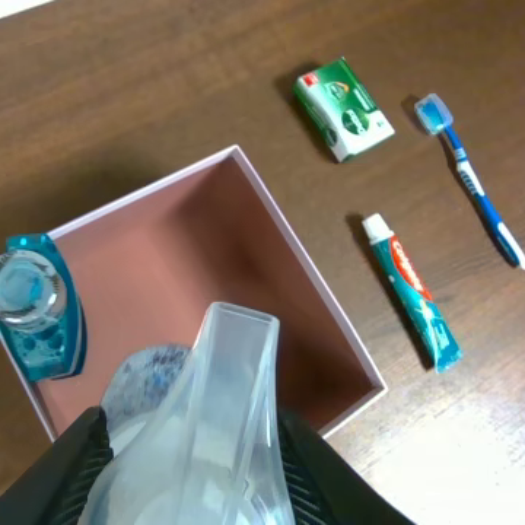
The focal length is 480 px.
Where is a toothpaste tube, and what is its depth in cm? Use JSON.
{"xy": [420, 308], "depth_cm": 40.7}
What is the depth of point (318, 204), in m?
0.435
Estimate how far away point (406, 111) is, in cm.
48.0
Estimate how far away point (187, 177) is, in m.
0.327
